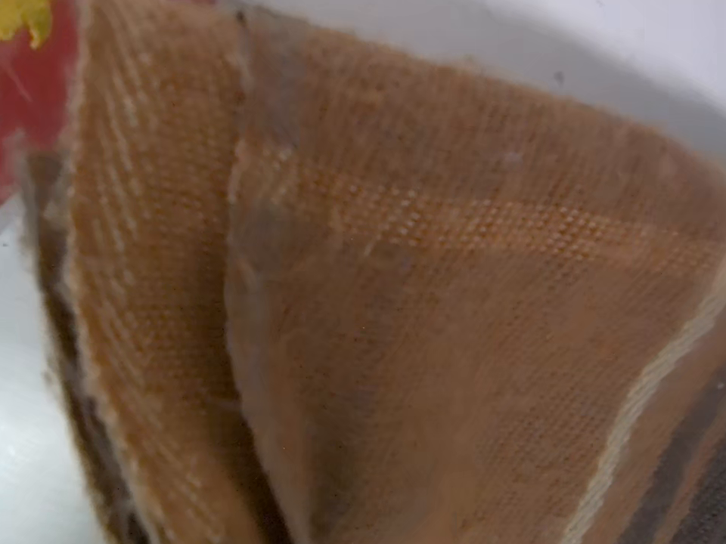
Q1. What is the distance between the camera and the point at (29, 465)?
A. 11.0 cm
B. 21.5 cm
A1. A

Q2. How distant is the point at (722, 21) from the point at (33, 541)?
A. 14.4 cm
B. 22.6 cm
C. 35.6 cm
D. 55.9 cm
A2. B

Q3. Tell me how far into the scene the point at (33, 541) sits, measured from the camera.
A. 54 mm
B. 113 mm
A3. B

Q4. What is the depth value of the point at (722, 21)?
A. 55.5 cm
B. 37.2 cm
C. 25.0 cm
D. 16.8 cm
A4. D

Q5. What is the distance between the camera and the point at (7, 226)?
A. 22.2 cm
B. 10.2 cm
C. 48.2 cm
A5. B

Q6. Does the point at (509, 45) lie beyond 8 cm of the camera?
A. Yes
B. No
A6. A

